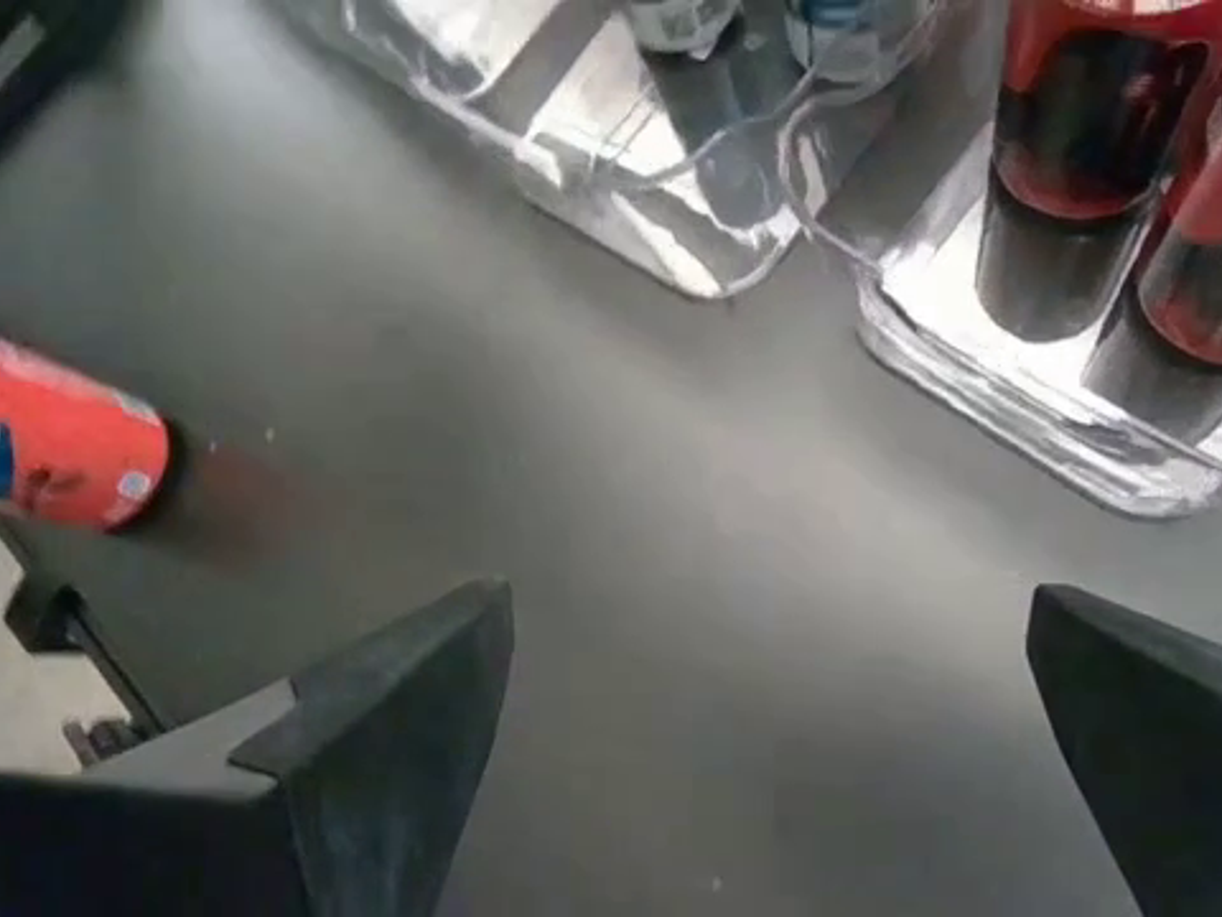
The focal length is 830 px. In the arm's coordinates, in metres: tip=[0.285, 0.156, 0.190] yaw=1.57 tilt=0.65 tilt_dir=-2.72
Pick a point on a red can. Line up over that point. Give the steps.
Red can: at (19, 447)
Spot straight below the gripper: (891, 636)
Offset right in the picture: about -0.328 m
Offset up in the picture: about 0.072 m
Picture right, in the arm's axes = (cos(yaw), sin(yaw)) = (cos(1.57), sin(1.57)) = (0.001, 1.000)
Picture up, in the arm's axes = (-sin(yaw), cos(yaw)) = (-1.000, 0.001)
Move = offset right * picture right + offset up * picture up = -0.328 * (0.001, 1.000) + 0.072 * (-1.000, 0.001) = (-0.072, -0.328) m
New position = tip + move = (0.285, 0.156) + (-0.072, -0.328) = (0.213, -0.172) m
Distance to move = sqrt((-0.072)^2 + (-0.328)^2) = 0.336 m
Already lined up (within 0.02 m)? 0.336 >= 0.02, so no
